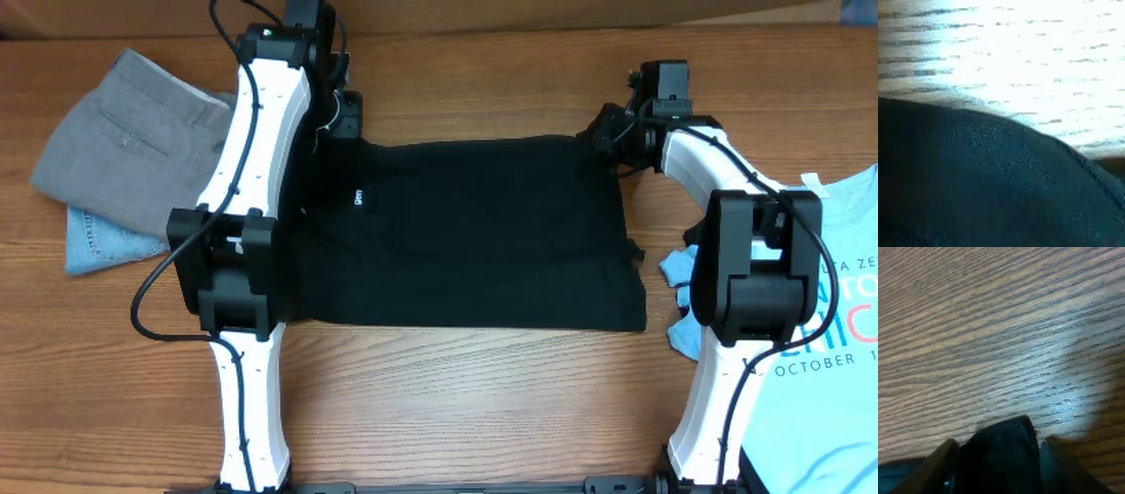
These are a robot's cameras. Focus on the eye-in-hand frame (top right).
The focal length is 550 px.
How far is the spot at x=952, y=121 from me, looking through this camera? Looks like 16.7cm.
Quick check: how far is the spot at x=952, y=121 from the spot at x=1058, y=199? The distance is about 4.1cm.
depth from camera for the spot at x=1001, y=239 Roughly 15.8cm from the viewpoint.
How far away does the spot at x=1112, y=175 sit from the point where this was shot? Maybe 17.8cm.
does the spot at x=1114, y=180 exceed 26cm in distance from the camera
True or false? False.
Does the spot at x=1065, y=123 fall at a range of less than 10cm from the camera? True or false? False.
